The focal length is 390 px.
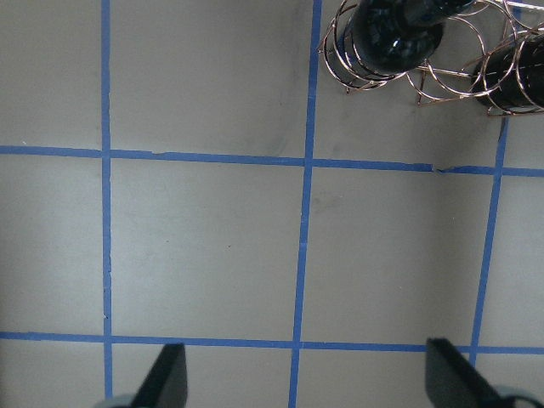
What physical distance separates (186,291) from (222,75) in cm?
27.1

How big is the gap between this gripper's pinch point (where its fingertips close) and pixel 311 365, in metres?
0.40

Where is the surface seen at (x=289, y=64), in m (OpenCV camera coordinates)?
(0.015, -0.161, 0.461)

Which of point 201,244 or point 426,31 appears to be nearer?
point 426,31

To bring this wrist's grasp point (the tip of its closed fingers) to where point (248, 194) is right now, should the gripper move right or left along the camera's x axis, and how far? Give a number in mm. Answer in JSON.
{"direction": "left", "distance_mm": 46}

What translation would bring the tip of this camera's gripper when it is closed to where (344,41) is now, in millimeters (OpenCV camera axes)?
(54, -214, 217)

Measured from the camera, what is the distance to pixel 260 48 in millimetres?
457

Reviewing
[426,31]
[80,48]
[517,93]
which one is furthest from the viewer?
[80,48]

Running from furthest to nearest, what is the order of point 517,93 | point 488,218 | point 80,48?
point 488,218 > point 80,48 > point 517,93

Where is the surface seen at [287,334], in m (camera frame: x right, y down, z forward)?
(0.014, 0.174, 0.513)

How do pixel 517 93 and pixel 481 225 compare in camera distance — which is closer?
pixel 517 93

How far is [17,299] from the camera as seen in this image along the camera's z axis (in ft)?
1.63

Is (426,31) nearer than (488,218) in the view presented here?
Yes

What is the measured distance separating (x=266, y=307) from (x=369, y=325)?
0.14 meters

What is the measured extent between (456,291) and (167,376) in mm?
476

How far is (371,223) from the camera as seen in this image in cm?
49.3

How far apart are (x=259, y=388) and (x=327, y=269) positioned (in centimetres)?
18.7

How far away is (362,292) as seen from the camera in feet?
1.66

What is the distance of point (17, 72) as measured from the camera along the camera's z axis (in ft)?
1.49

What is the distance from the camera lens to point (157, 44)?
453mm

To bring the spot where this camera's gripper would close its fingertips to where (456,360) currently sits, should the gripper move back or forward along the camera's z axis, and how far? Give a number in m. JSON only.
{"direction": "back", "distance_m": 0.034}

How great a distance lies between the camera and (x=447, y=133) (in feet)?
1.57

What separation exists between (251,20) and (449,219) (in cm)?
34.1

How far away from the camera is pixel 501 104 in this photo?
42.1 cm

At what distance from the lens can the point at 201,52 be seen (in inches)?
17.95

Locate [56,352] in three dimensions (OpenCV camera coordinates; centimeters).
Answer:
(-28.7, 19.6, 50.8)

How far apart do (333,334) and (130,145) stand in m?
0.35
